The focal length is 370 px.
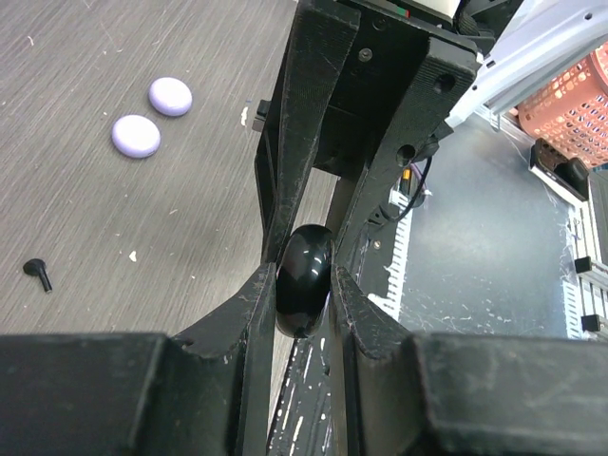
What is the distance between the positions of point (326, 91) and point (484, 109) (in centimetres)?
73.6

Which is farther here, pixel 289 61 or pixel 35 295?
pixel 35 295

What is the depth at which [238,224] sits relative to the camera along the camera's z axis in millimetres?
437

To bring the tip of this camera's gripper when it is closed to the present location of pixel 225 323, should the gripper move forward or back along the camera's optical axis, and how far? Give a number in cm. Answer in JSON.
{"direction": "back", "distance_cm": 6.4}

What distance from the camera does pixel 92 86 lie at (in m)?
0.420

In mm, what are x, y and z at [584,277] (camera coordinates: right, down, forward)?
(529, 91, 695)

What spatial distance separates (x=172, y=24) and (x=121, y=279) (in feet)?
1.169

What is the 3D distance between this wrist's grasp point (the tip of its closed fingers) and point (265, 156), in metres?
0.083

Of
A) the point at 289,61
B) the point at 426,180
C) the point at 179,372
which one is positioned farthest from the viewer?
the point at 426,180

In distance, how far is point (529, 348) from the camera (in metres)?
0.034

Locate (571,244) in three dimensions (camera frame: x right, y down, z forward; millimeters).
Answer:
(522, 30, 719)

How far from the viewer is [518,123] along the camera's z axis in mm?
797

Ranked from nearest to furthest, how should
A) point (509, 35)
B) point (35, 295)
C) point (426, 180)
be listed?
1. point (35, 295)
2. point (509, 35)
3. point (426, 180)

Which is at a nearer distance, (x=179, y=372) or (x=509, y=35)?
(x=179, y=372)

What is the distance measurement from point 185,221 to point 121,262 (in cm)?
7.9

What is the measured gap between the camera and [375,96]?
16.7 cm

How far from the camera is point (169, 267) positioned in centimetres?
38.6

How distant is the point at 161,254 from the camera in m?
0.387

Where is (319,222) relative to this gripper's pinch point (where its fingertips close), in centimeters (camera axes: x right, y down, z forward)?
(2.2, -2.6, 33.7)

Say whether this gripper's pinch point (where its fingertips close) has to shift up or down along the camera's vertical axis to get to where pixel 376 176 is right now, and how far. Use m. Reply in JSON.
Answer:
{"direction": "up", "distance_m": 0.040}

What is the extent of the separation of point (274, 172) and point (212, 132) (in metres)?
0.315

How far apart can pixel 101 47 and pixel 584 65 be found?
0.790 m

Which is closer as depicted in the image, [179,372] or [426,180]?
[179,372]

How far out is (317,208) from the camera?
0.493 m

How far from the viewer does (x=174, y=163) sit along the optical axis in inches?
16.89

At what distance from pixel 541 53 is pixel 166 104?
40.5cm

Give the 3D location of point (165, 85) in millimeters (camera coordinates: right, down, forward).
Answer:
(-163, -170, 437)
